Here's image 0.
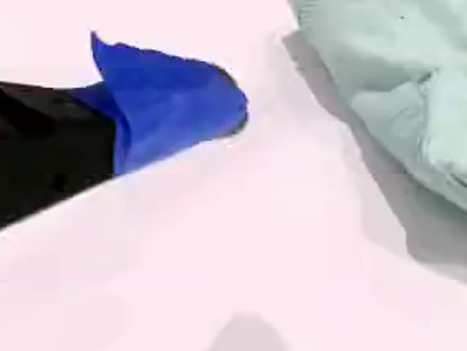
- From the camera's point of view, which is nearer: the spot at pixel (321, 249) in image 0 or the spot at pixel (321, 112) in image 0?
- It looks like the spot at pixel (321, 249) in image 0 is nearer.
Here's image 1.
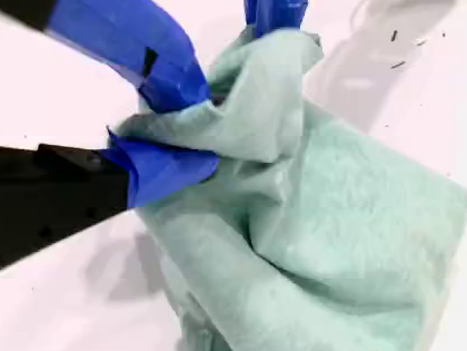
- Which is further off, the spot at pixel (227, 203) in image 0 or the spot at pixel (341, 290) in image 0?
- I'd go with the spot at pixel (227, 203) in image 0.
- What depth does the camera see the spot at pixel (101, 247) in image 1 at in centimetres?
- 26.2 cm from the camera.
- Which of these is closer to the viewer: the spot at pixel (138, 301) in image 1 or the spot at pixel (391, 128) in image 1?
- Going with the spot at pixel (138, 301) in image 1.
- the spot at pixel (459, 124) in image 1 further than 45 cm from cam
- no
